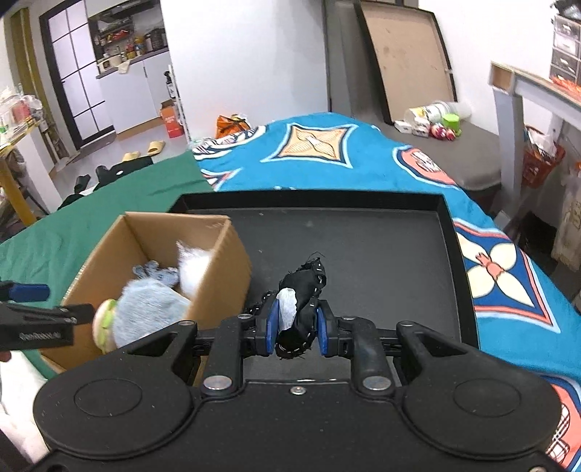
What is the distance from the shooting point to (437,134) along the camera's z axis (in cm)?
61.2

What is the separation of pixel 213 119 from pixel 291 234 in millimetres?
1372

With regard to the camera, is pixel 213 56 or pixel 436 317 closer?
pixel 436 317

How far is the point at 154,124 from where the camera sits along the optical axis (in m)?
2.200

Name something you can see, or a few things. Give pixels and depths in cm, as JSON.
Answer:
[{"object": "black tray", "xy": [363, 246], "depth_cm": 32.8}, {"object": "grey table leg", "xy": [508, 138], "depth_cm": 33.8}, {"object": "open cardboard box", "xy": [225, 268], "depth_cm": 23.1}, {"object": "small black soft toy", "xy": [303, 290], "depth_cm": 13.4}, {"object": "blue patterned blanket", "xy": [312, 152], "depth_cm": 53.0}]

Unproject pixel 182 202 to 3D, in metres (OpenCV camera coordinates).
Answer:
(-0.189, -0.060, 0.414)

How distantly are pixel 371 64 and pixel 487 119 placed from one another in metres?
0.429

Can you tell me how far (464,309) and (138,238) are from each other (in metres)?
0.379

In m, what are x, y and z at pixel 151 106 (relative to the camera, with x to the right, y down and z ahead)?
(-1.397, -1.268, 2.093)

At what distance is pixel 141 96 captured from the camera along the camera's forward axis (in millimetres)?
1982

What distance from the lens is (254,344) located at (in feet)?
0.296

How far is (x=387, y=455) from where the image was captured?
0.035 m

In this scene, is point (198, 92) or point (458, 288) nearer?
point (458, 288)

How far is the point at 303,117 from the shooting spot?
663mm

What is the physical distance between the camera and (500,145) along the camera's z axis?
0.374 metres

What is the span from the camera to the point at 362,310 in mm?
270

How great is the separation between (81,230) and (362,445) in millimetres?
636
